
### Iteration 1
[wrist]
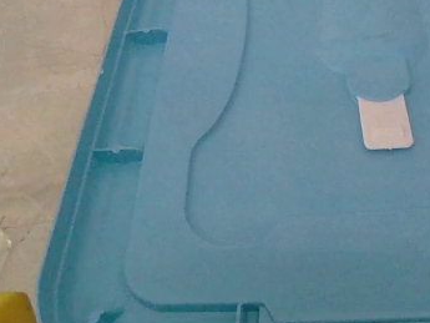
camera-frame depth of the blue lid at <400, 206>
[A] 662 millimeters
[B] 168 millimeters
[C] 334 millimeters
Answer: B
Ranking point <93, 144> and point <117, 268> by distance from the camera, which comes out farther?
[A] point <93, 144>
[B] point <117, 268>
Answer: A
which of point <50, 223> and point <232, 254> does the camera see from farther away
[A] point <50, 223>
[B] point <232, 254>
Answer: A
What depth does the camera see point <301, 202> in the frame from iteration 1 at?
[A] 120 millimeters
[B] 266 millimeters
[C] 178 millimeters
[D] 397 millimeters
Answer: C

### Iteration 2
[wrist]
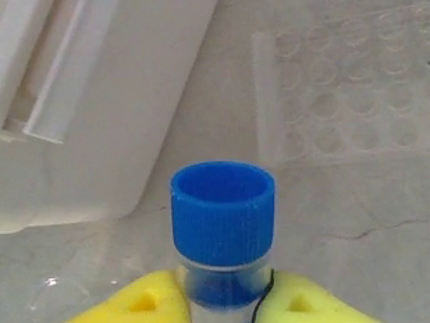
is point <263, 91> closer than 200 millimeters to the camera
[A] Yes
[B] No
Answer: B
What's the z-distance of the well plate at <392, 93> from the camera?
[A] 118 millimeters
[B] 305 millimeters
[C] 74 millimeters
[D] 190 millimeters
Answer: B

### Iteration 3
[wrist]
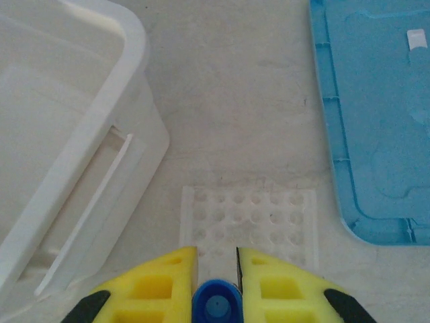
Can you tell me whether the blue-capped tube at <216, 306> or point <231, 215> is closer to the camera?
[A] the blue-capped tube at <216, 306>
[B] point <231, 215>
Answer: A
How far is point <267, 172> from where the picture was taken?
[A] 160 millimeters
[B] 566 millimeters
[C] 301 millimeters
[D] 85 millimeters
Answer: C
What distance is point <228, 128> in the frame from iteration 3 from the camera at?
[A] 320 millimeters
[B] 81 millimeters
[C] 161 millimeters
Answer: A
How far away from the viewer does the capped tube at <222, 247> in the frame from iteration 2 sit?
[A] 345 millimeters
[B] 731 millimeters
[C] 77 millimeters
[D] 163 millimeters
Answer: C

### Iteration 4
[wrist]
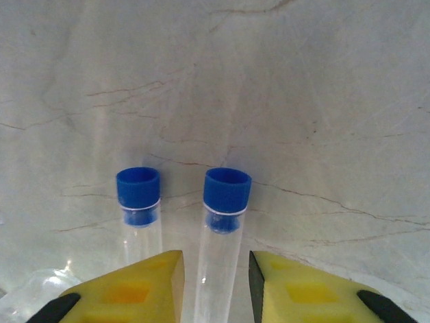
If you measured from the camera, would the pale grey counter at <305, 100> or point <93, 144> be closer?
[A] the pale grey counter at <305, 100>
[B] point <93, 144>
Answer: A
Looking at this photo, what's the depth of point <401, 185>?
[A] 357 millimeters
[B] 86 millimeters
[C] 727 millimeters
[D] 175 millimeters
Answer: B
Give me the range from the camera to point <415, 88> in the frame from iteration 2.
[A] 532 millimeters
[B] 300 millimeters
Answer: B
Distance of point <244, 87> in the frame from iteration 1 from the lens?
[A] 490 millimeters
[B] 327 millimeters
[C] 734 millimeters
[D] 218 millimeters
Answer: D
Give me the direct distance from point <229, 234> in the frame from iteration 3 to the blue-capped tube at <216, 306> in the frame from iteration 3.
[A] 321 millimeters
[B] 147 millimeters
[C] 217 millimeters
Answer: C
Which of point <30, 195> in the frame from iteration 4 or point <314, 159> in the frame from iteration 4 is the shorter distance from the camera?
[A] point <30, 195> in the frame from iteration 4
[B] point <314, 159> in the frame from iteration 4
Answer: B
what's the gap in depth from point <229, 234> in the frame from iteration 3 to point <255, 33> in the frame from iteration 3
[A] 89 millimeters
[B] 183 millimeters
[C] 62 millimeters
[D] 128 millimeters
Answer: C
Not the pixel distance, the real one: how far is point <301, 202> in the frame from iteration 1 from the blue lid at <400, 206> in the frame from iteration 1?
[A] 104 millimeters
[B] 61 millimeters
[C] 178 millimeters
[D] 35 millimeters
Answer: D
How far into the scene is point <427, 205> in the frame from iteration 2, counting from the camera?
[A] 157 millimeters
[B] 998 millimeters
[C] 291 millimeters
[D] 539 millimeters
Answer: C
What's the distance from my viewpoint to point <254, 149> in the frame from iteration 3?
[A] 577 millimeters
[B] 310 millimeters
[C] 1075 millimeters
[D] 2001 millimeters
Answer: B
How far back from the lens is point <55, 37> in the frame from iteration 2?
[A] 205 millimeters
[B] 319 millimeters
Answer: A
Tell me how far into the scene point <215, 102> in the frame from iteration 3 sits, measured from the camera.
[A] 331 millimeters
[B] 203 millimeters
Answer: A
